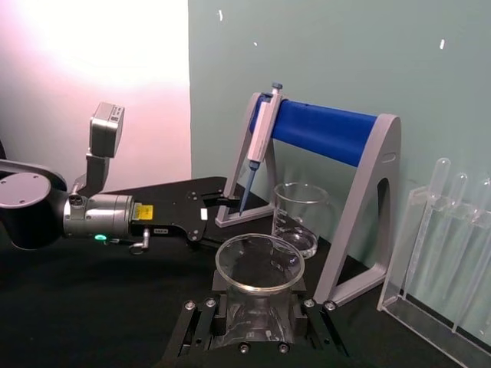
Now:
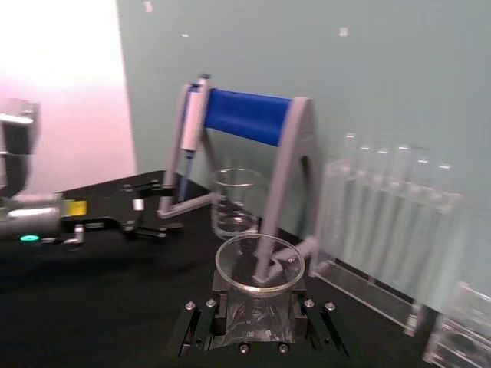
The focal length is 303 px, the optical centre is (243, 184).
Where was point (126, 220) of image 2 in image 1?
[193, 229]
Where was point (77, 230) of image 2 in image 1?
[144, 235]
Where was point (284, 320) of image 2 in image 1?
moved
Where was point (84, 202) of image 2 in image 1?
[151, 207]
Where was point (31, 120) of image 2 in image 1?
[117, 125]
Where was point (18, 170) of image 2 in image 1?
[102, 172]
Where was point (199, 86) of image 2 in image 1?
[271, 96]
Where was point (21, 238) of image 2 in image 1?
[94, 237]
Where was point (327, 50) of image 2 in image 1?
[418, 65]
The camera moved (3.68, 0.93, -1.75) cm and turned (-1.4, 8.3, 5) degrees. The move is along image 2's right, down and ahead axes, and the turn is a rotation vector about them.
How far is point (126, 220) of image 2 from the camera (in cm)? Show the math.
Match in image 1: (193, 229)
Lens distortion: small
Without the rotation = (193, 229) rotated by (1.4, -8.3, -5) degrees = (151, 229)
Parallax in x = 151 − 126 = 25 px
Pixels from centre = 151 − 243 = -92 px
Depth = (focal length × move right − pixels from centre × move ahead) ÷ parallax = (303 × 3.68 − (-92) × (-1.75)) ÷ 25 = (1115.04 − 161) ÷ 25 = 954.04 ÷ 25 = 38.2 cm
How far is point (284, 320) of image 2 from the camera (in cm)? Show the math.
Match in image 1: it moved, so can't triangulate
Depth by eye ≈ 14.3 cm
